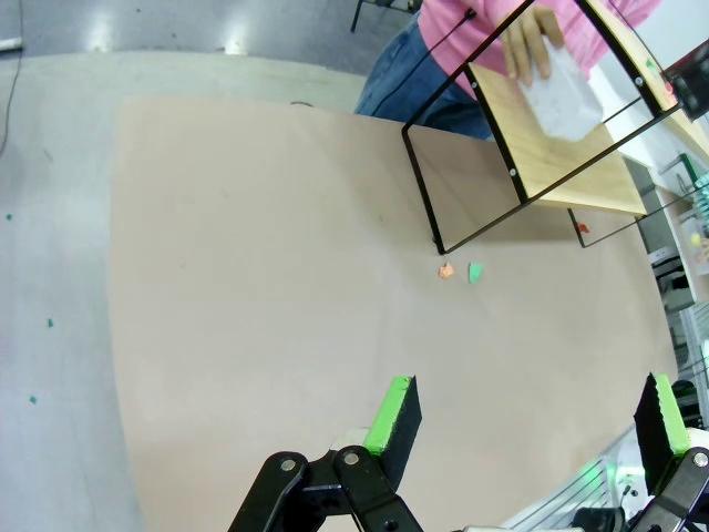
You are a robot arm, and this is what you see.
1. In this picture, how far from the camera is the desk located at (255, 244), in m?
0.438
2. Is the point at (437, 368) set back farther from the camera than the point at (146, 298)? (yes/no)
yes
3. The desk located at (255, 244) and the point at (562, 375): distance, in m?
0.521
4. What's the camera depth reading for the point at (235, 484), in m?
0.339
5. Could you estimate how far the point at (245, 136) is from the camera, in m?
0.473
